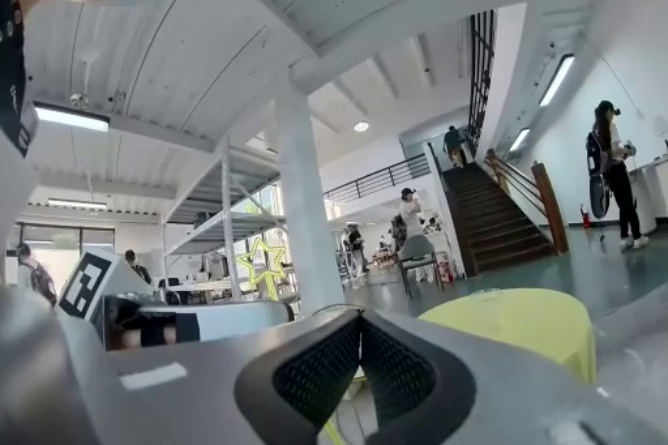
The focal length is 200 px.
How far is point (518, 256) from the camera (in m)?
2.405
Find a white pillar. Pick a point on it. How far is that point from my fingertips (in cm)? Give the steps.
Where the fingertips would meet: at (351, 306), depth ~ 10.7 cm
White pillar: at (304, 212), depth ~ 133.5 cm
Ahead = object depth - fingertip depth = 133.5 - 10.7 = 122.8 cm
Right of the fingertips ~ -40.1 cm
Down from the fingertips ~ -6.4 cm
Total distance = sqrt(ahead**2 + right**2 + down**2) = sqrt(122.8**2 + (-40.1)**2 + (-6.4)**2) = 129.3 cm
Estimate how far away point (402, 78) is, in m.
6.205
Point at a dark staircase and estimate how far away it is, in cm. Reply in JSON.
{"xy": [491, 217], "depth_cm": 336.6}
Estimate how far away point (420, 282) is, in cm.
307.8
